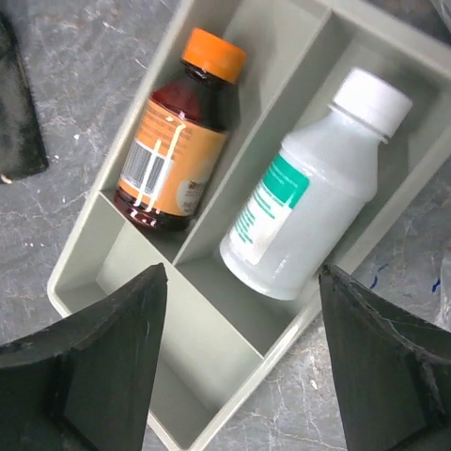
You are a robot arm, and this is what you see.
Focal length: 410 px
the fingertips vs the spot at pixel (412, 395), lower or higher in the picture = Higher
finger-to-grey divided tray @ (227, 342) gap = 0.104 m
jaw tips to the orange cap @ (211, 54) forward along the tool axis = 0.101 m
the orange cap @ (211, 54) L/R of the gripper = Left
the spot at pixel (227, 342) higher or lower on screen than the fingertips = Lower
